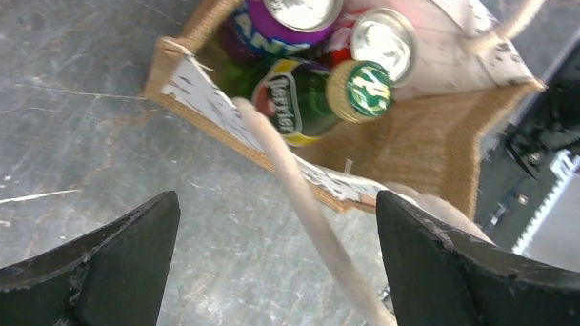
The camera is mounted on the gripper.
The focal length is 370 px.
Query: Out of the green Perrier bottle and the red can @ <380, 36>, which is closer to the end effector?
Result: green Perrier bottle
Query: Quick one: is the purple can @ <292, 14> leftward of the tool tip?
Result: no
Query: How far apart are the fingertips and the bag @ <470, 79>, in inches? Leave out the unit.
Result: 8.2
Query: How far does the arm still need to advance before the fingertips are even with the purple can @ <292, 14>, in inches? Leave out the unit.
Result: 5.1
